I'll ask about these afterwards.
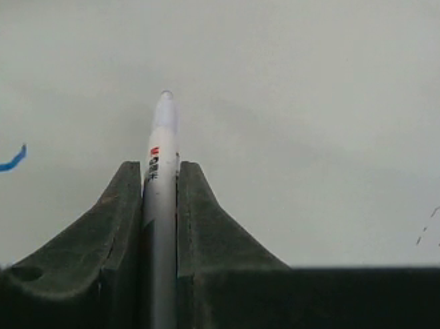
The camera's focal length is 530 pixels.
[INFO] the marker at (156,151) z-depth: 15 cm.
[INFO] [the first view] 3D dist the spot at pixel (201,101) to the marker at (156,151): 8 cm.
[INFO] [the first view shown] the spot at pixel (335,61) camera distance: 23 cm.
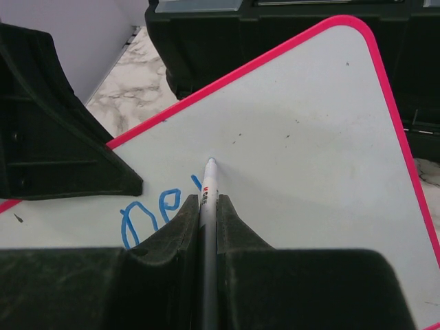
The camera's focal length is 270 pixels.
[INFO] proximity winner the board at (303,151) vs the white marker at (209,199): The white marker.
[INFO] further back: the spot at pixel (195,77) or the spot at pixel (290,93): The spot at pixel (195,77).
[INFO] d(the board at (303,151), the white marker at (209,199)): 9 cm.
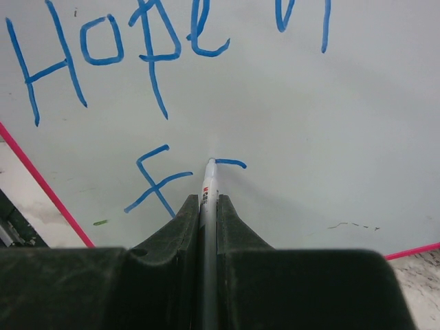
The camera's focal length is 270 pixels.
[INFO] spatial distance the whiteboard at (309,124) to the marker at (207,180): 8 cm.
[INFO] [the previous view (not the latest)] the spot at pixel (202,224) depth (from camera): 11 cm.
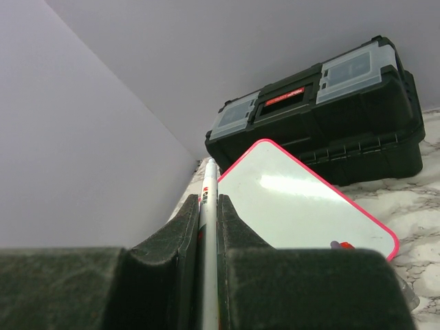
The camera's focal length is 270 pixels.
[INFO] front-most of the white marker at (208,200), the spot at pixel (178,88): The white marker at (208,200).
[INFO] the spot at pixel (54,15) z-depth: 78 cm.
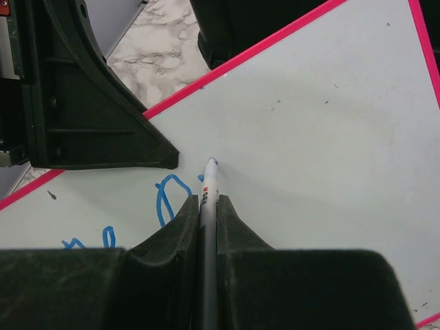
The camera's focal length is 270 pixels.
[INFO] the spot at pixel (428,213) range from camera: 22 cm.
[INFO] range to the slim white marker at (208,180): 16 cm.
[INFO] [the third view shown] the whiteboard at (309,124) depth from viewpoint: 18 cm.
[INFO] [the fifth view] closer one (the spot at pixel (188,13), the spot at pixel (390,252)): The spot at pixel (390,252).
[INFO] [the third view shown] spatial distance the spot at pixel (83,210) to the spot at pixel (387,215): 24 cm.
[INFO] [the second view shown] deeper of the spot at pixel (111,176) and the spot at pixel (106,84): The spot at pixel (106,84).
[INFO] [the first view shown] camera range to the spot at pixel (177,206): 11 cm.
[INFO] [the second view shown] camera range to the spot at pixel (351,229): 21 cm.
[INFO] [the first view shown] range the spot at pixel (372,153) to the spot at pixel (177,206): 16 cm.
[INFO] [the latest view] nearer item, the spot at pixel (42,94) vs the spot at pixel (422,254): The spot at pixel (42,94).
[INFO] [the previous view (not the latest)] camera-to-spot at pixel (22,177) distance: 67 cm.
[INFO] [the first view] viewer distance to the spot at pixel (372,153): 25 cm.
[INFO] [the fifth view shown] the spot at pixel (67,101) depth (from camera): 16 cm.
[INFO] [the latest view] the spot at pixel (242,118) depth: 18 cm.
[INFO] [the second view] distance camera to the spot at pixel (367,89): 18 cm.
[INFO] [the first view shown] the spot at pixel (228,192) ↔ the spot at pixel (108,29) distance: 9 cm.
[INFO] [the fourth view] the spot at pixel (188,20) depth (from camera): 65 cm.
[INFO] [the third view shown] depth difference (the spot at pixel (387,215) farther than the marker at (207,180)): 5 cm.
